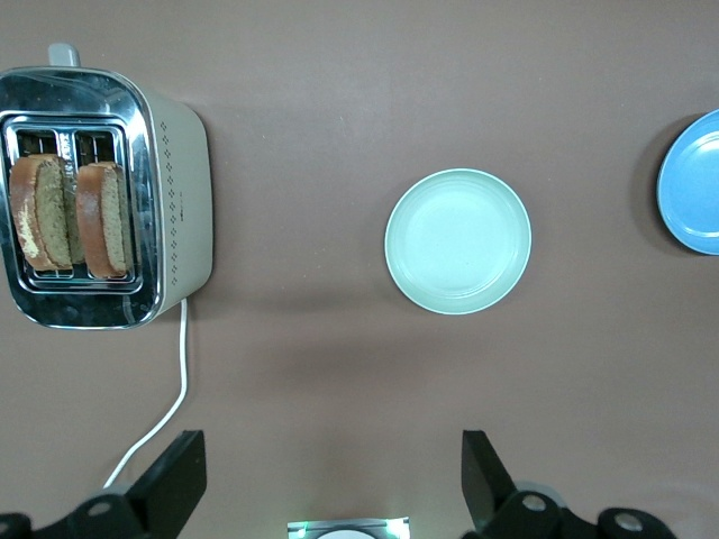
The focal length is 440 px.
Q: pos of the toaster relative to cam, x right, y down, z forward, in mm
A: (-261, -147, 391)
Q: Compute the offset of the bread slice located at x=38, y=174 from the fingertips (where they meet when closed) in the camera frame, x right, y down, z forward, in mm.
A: (-268, -148, 206)
